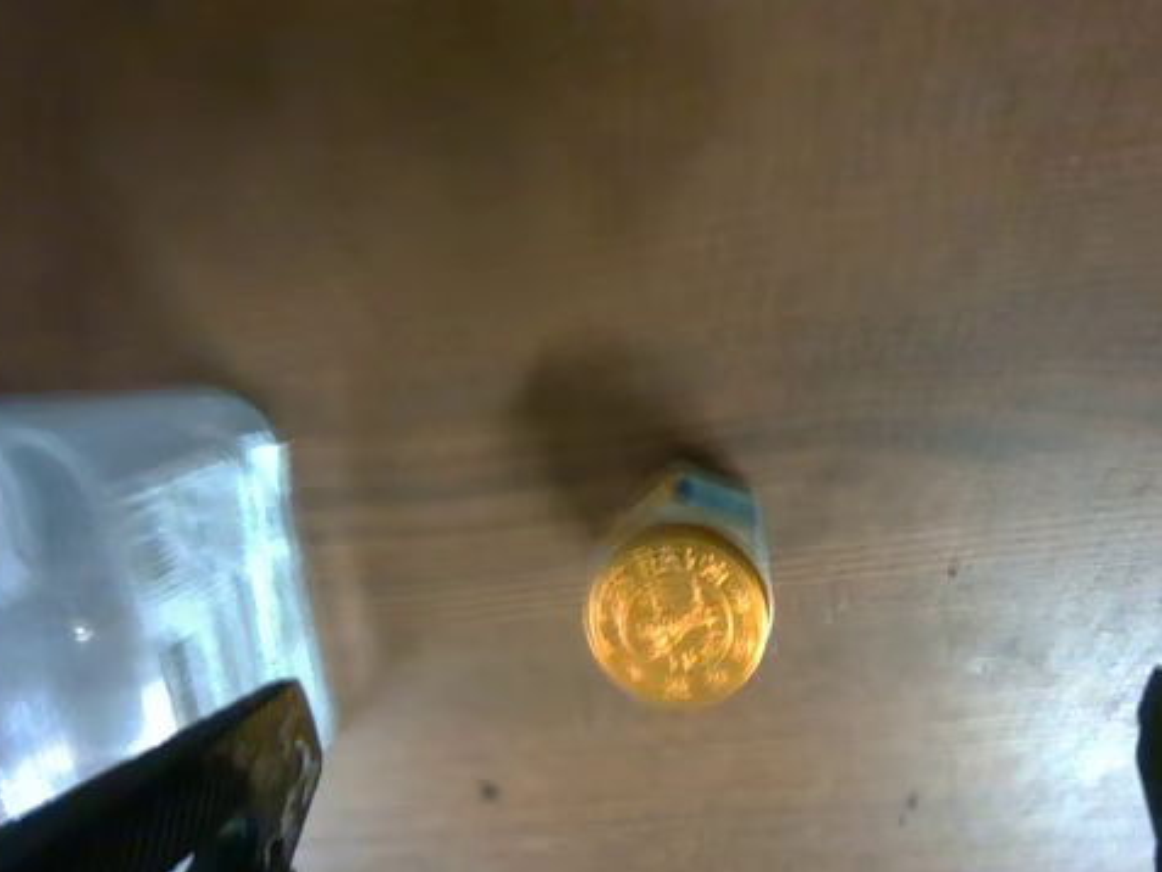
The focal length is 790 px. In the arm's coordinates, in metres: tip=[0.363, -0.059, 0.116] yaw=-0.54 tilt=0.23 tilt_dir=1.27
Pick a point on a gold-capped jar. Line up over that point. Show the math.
Gold-capped jar: pixel (680, 605)
Spot straight below the gripper: (719, 528)
Gap right in the image ≈ -0.007 m
Gap up in the image ≈ -0.015 m
Image right, in the arm's axes = (cos(yaw), sin(yaw)) = (cos(-0.54), sin(-0.54)) = (0.858, -0.514)
Image up, in the arm's axes = (-sin(yaw), cos(yaw)) = (0.514, 0.858)
Move = gap right × image right + gap up × image up = -0.007 × (0.858, -0.514) + (-0.015) × (0.514, 0.858) = (-0.014, -0.009) m
Goal = tip + move = (0.363, -0.059) + (-0.014, -0.009) = (0.349, -0.068) m
Length of the move = √((-0.014)² + (-0.009)²) = 0.017 m
Lined up to begin with (within 0.02 m)? 0.017 < 0.02, so yes
